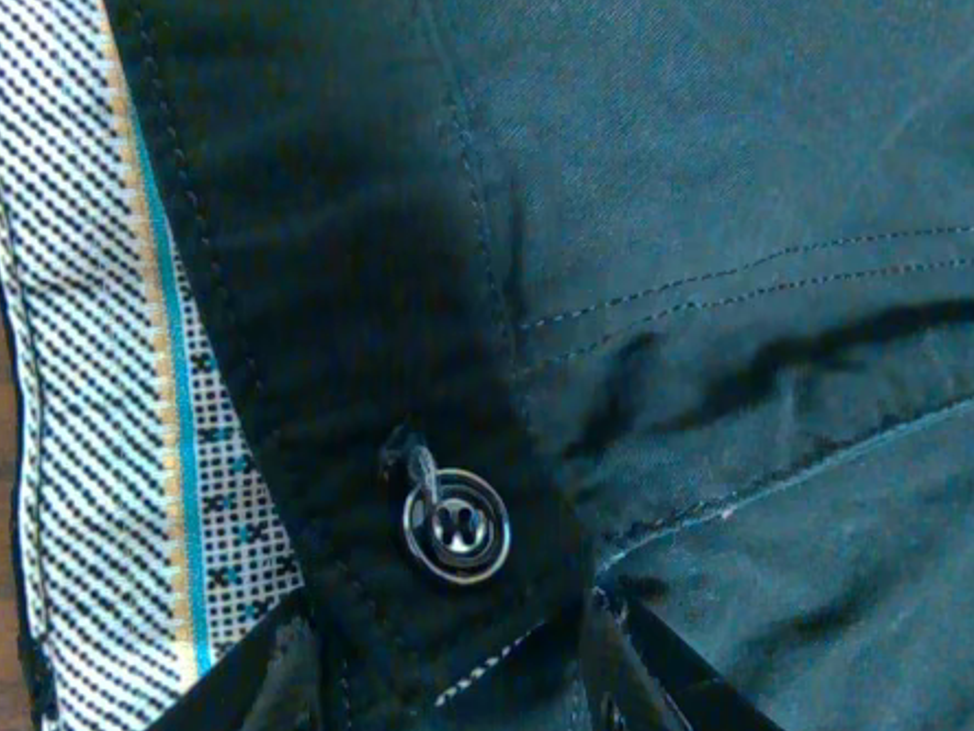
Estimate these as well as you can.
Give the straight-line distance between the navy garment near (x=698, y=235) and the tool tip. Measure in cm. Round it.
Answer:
about 8 cm
